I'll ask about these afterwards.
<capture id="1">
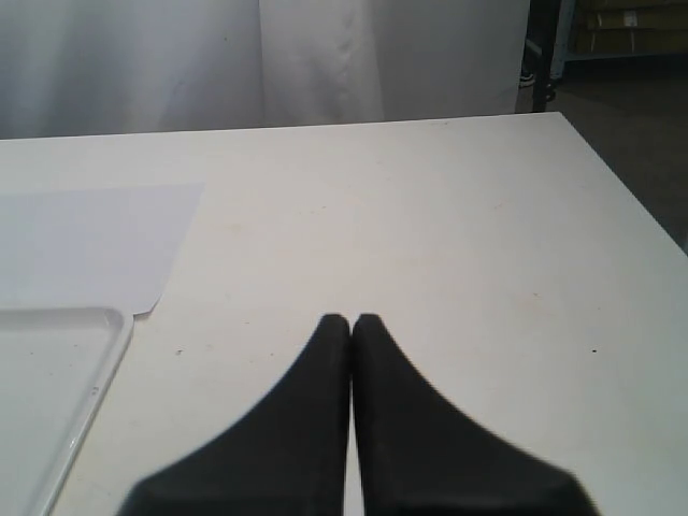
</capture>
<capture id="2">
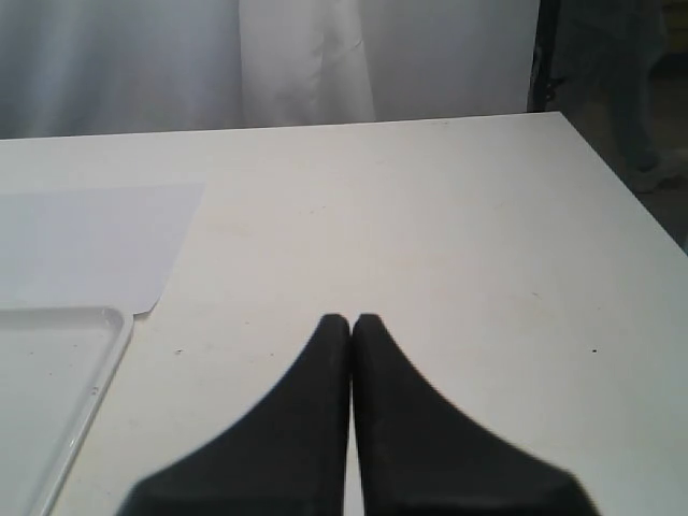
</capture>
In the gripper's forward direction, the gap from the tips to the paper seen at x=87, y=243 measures 35.0 cm.
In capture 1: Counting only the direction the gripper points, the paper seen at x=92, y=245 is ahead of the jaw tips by 34.6 cm.
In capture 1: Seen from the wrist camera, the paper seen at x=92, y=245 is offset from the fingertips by 22.2 cm to the left.
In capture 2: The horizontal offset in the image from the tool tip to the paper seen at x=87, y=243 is 22.7 cm to the left.
